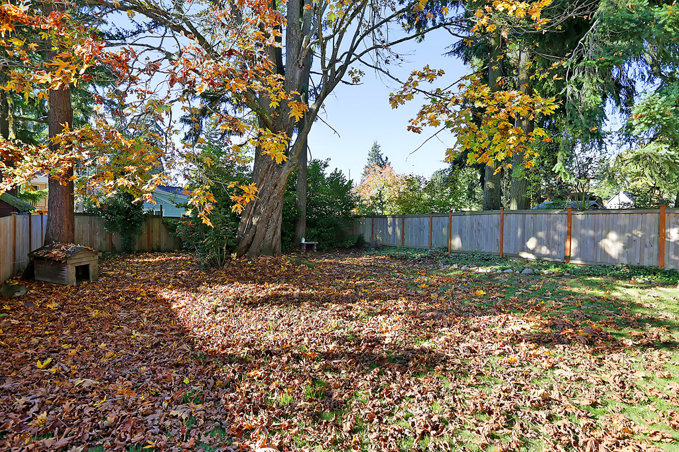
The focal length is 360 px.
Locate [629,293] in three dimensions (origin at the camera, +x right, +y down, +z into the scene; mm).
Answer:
(4711, 1093, 5770)

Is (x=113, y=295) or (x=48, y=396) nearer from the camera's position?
(x=48, y=396)

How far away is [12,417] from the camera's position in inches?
96.7

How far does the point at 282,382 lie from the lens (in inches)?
119

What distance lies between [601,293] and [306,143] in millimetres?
9436

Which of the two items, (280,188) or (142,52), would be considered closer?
(142,52)

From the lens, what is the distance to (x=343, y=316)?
15.6ft

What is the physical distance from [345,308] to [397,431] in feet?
8.85

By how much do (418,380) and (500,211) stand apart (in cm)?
860

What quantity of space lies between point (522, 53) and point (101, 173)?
41.7 ft

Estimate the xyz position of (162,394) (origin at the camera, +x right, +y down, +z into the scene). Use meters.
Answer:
(-1.41, 1.33, 2.82)

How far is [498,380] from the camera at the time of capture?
3055 mm

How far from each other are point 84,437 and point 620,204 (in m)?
33.9

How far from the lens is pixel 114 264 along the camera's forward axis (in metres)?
8.99

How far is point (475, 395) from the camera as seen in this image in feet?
9.20

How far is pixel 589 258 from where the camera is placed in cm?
835

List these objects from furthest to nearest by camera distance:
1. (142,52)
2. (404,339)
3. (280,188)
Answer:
(280,188) > (142,52) > (404,339)

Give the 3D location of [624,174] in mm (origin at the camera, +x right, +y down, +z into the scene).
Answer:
(8874, -1601, 11070)

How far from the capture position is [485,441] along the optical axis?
2.31m

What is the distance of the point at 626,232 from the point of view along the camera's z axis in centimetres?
777

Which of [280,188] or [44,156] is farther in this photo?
[280,188]

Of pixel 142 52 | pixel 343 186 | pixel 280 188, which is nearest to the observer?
pixel 142 52

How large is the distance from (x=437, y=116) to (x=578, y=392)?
464cm
